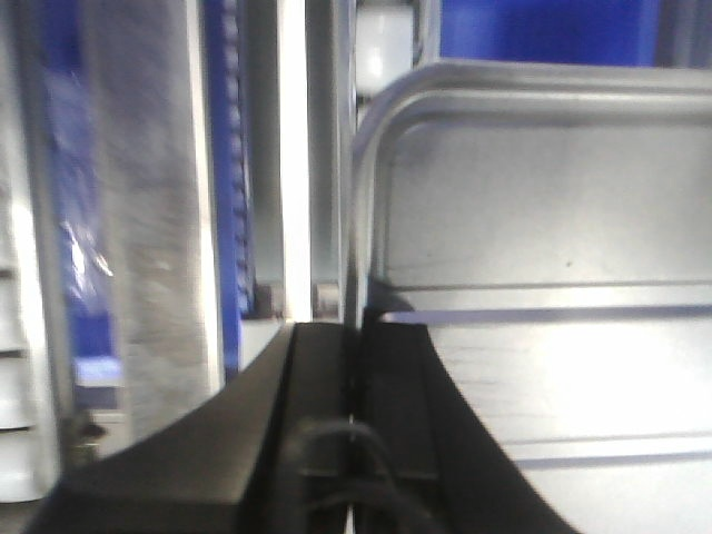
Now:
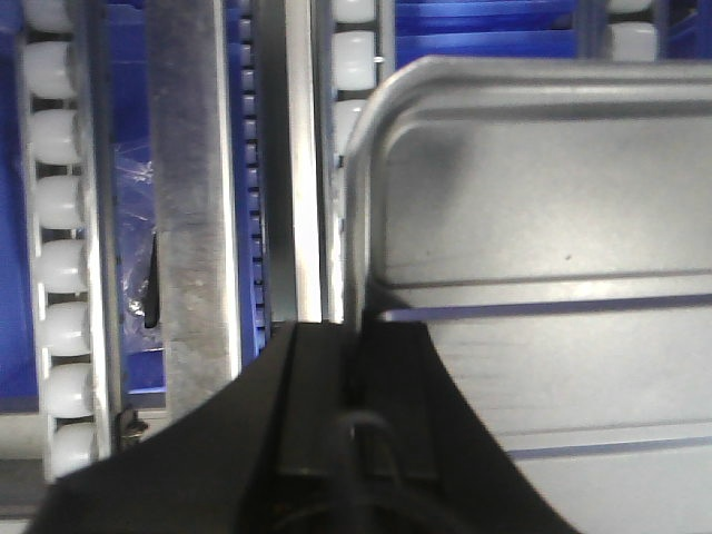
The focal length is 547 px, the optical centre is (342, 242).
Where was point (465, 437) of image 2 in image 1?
on the gripper
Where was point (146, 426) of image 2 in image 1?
[103, 432]
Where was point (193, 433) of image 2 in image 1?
on the gripper
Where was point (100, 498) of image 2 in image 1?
on the gripper
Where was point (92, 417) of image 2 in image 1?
[31, 427]
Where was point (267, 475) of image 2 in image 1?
on the gripper
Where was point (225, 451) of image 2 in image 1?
on the gripper
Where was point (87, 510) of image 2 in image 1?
on the gripper
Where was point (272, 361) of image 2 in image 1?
on the gripper
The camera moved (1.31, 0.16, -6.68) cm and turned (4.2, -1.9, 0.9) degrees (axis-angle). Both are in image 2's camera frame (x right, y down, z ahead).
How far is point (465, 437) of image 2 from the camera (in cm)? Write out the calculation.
Match in image 1: it moves with the camera, so can't triangulate
Depth by eye ≈ 7.7 cm
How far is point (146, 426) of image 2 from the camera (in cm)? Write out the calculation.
Match in image 1: (103, 432)
Lens distortion: small
Corrected for the turn = (103, 432) rotated by (-4.2, 1.9, -0.9) degrees = (121, 479)
Disparity in y = 479 − 426 = 53 px
Pixels from centre = 479 − 242 = 237 px
Depth = (focal length × move down − pixels from centre × move ahead) ÷ disparity = (547 × 0.16 − 237 × (-6.68)) ÷ 53 = (87.52 − (-1583.16)) ÷ 53 = 1670.68 ÷ 53 = 31.5 cm
